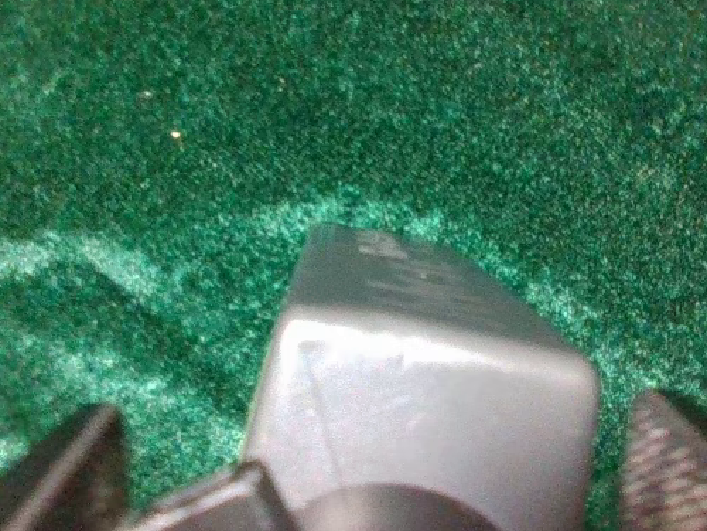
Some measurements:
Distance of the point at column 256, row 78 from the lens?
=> 18 cm
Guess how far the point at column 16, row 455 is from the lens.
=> 19 cm
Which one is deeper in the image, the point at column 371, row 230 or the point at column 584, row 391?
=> The point at column 371, row 230
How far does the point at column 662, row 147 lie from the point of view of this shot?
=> 18 cm
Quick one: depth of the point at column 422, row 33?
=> 18 cm
